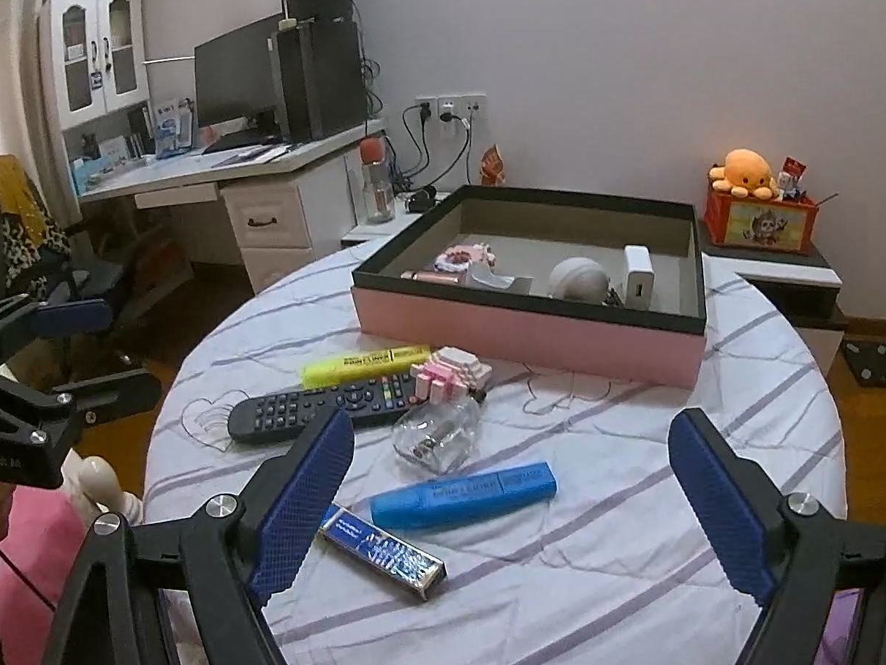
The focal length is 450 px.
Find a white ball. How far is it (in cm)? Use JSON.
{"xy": [580, 279], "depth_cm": 31.6}
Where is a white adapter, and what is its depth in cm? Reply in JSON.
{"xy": [640, 276], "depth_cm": 36.9}
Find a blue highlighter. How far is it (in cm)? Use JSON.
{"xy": [441, 503], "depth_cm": 21.9}
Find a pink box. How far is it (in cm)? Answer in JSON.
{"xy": [531, 230], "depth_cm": 52.9}
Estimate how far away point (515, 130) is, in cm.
140.0
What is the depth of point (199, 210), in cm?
189.9
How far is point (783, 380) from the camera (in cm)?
29.4
